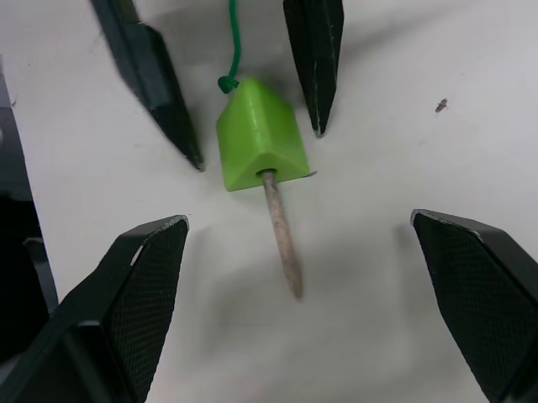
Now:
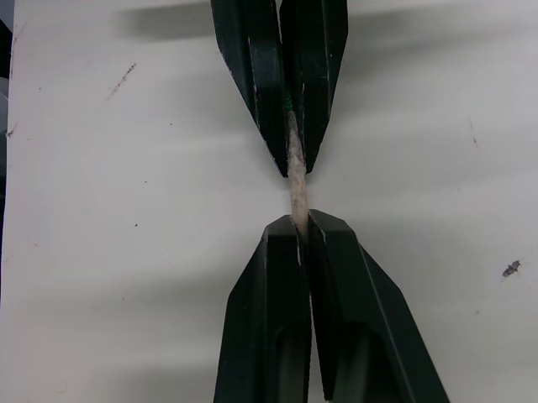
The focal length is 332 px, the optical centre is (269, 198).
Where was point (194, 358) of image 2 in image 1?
[211, 234]
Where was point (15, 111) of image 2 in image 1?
[17, 92]
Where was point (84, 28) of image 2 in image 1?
[57, 17]
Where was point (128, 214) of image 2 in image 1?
[131, 144]
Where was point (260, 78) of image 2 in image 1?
moved
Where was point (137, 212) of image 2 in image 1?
[138, 141]
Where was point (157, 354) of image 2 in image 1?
hidden
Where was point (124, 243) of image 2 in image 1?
[134, 165]
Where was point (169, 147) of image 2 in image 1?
hidden
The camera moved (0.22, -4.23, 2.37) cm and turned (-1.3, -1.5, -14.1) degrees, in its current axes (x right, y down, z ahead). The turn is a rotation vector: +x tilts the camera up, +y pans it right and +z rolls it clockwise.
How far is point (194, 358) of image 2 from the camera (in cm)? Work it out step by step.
In image 1: (211, 234)
Lens distortion: small
Corrected for the turn = (211, 234) rotated by (1.3, 1.5, 14.1) degrees = (214, 212)
Shift in y = 212 - 358 = -146 px
Pixels from centre = 212 - 198 = 14 px
Depth = (focal length × move down - pixels from centre × move ahead) / shift = (332 × (-4.23) - 14 × 2.37) / (-146) = (-1404.36 - 33.18) / (-146) = -1437.54 / (-146) = 9.8 cm
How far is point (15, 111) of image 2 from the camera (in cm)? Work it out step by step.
In image 1: (17, 92)
Lens distortion: small
Corrected for the turn = (17, 92) rotated by (1.3, 1.5, 14.1) degrees = (62, 29)
Shift in y = 29 - 111 = -82 px
Pixels from centre = 29 - 198 = -169 px
Depth = (focal length × move down - pixels from centre × move ahead) / shift = (332 × (-4.23) - (-169) × 2.37) / (-82) = (-1404.36 - (-400.53)) / (-82) = -1003.83 / (-82) = 12.2 cm
